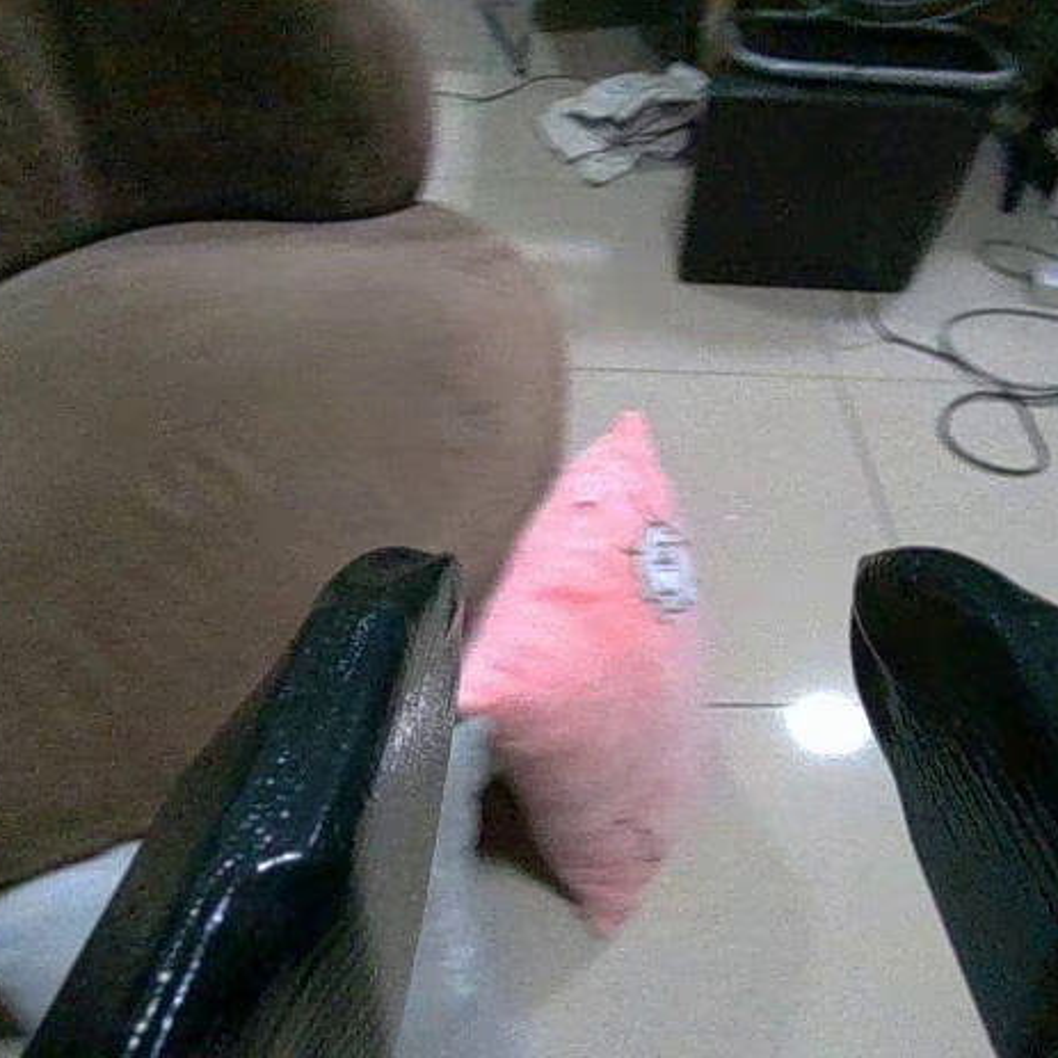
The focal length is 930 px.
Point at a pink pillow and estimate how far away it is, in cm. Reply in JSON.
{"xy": [583, 652], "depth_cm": 60.7}
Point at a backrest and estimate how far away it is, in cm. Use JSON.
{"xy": [51, 108], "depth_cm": 76.7}
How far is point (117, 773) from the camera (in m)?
0.498
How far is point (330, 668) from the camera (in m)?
0.070
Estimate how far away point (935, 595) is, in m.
0.083
